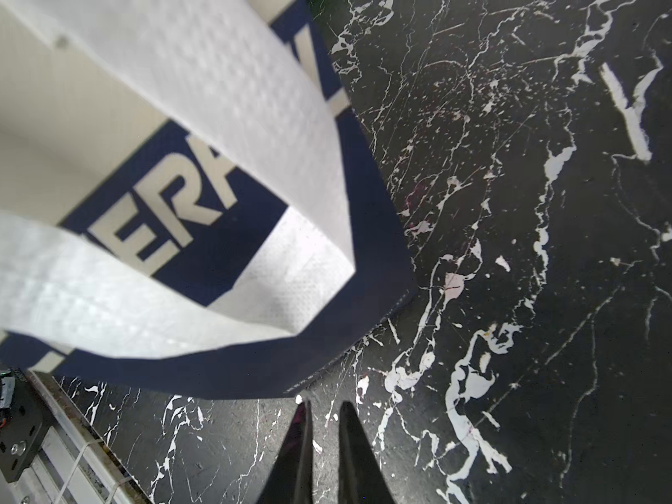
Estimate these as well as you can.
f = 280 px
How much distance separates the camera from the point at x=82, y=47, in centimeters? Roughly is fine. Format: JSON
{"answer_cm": 4}

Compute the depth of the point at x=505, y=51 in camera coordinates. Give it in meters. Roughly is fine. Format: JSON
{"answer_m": 0.24}

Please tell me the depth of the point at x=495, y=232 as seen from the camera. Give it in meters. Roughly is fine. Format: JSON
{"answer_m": 0.20}

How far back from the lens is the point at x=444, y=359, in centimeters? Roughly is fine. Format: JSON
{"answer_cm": 19}

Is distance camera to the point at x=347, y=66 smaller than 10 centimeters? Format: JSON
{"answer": false}

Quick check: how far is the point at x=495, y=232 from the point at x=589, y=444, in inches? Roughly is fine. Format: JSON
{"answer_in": 5}

